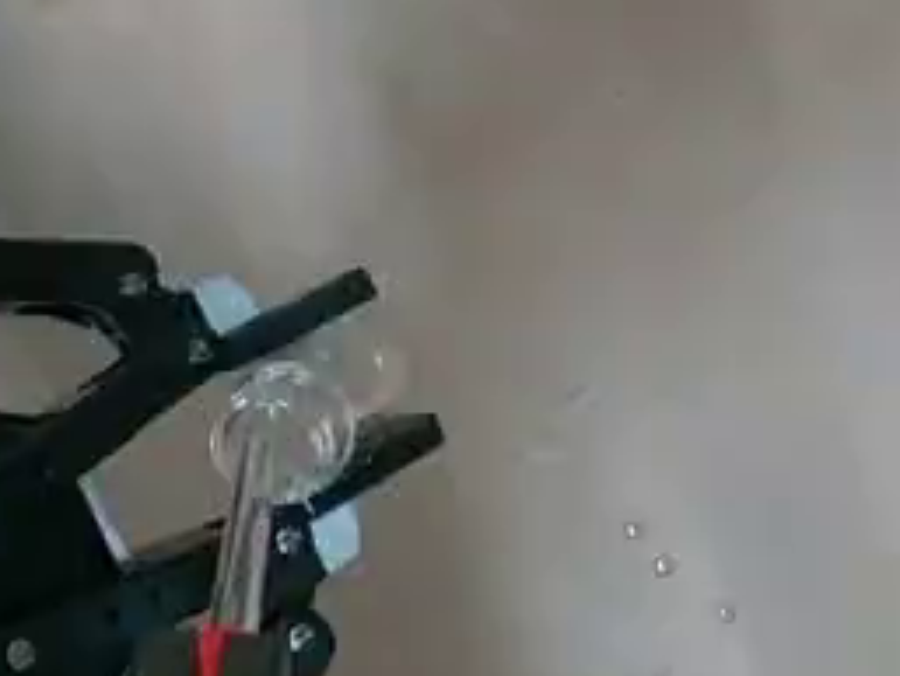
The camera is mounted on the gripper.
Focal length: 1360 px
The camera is 15.0 inches above the work surface.
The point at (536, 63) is 0.0 inches above the work surface.
